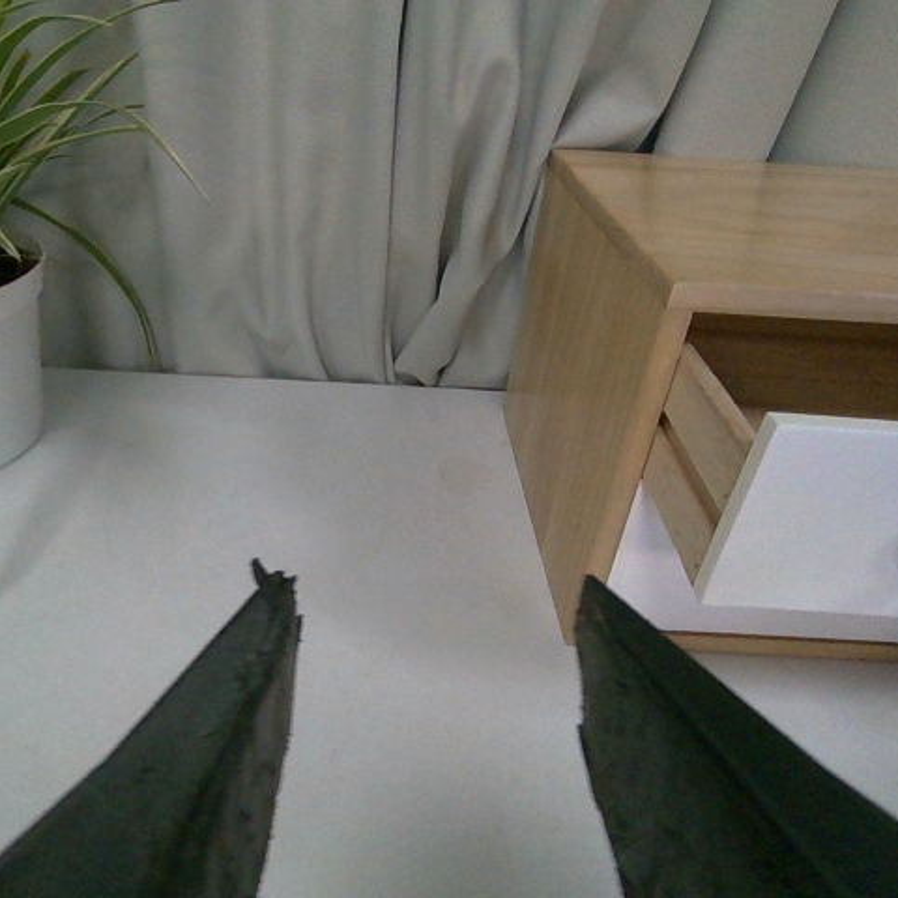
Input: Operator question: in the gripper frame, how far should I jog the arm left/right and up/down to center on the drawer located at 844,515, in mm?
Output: right: 152 and down: 68
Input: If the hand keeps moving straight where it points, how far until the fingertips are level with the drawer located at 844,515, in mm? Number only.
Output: 124
